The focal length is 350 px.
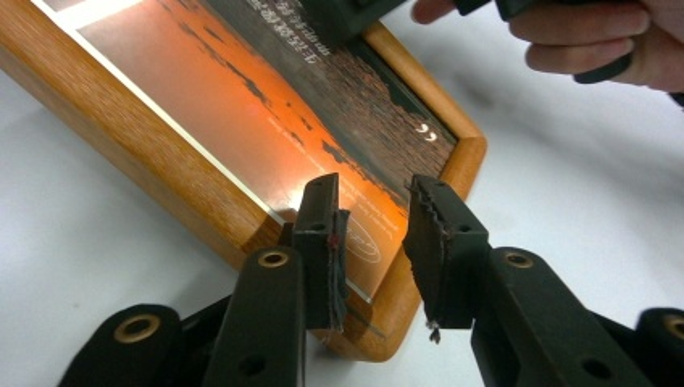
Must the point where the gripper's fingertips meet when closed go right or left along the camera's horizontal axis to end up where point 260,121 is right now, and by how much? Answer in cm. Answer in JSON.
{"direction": "left", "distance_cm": 3.7}

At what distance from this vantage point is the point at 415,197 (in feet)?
0.31

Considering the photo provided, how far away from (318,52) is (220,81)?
0.146 ft

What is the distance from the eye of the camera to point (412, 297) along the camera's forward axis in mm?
115

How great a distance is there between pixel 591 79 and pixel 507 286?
165 millimetres

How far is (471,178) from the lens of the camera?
152 mm

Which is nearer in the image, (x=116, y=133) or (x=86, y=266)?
(x=116, y=133)

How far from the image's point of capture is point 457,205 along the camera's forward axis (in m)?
0.08

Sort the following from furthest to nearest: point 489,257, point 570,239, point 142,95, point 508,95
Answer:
1. point 508,95
2. point 570,239
3. point 142,95
4. point 489,257

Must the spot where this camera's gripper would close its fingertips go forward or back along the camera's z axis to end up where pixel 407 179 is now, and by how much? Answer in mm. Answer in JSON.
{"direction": "forward", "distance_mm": 28}

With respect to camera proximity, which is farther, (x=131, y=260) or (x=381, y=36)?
(x=381, y=36)

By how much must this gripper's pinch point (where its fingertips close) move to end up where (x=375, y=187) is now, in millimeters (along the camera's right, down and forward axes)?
(2, -4, 18)

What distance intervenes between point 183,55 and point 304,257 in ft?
0.26

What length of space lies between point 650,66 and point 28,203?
0.26 m

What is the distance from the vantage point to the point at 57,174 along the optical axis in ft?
0.40

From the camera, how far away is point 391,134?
0.471ft

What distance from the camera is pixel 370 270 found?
0.12 m

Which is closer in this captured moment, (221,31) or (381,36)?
(221,31)

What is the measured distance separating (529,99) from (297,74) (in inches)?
7.03

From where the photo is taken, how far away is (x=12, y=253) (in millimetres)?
106

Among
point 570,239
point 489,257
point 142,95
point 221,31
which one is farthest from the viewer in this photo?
point 570,239

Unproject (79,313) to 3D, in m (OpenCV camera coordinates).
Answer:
(-0.078, 0.036, 0.104)

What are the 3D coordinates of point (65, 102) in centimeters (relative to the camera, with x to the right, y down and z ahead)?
(-7.2, -2.4, 9.0)

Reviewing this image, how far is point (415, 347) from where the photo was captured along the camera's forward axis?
0.13 metres

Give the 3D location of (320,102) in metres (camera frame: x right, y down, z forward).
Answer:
(-0.008, -0.034, 0.131)

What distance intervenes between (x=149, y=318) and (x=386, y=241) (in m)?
0.08

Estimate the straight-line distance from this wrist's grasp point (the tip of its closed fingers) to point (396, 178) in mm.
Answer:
28
